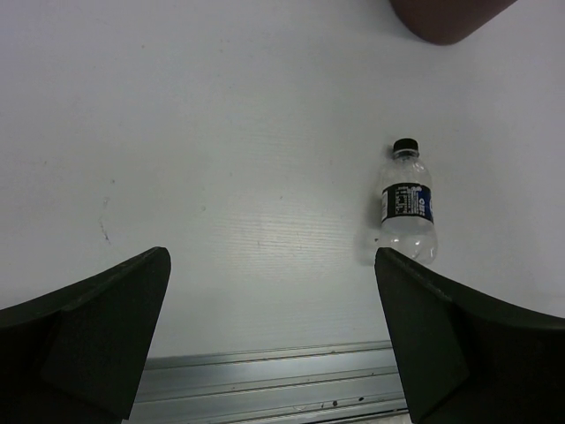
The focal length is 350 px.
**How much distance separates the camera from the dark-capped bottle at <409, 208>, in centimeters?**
37

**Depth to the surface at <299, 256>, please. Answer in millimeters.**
379

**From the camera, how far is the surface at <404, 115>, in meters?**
0.46

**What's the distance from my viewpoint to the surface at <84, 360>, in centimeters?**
9

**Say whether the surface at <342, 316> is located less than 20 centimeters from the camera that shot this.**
No.

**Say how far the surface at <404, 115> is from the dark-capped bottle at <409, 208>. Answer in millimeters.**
153

